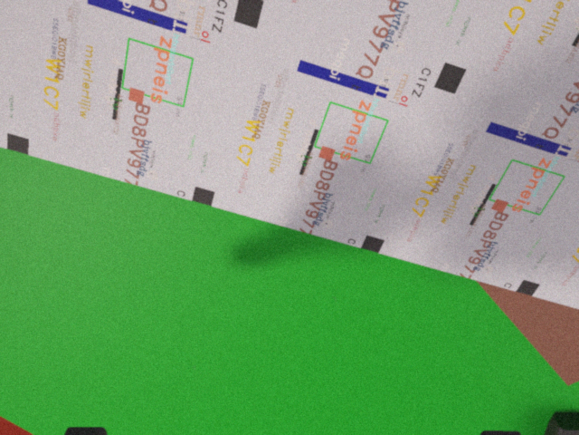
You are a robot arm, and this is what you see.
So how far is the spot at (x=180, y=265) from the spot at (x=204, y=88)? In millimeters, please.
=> 65 millimeters
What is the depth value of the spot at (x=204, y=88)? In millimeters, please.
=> 141 millimeters
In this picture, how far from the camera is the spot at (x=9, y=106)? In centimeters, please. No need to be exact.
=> 14 centimeters
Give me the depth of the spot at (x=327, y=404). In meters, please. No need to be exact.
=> 0.21 meters
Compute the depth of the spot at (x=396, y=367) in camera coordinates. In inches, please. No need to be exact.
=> 8 inches
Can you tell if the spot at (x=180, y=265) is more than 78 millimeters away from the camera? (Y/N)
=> Y
